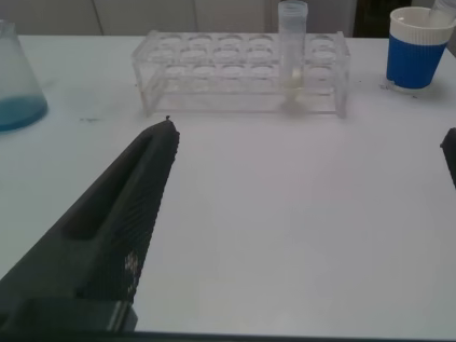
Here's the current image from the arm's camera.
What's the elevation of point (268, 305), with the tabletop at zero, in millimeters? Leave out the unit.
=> 0
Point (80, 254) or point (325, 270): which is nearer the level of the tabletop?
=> point (325, 270)
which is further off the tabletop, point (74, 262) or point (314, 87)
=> point (74, 262)
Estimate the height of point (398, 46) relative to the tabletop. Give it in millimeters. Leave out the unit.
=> 58
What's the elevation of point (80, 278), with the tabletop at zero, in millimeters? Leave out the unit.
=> 169
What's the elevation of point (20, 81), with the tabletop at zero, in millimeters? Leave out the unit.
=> 51
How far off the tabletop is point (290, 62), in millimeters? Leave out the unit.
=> 62
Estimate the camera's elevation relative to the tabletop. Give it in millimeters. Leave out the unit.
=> 231
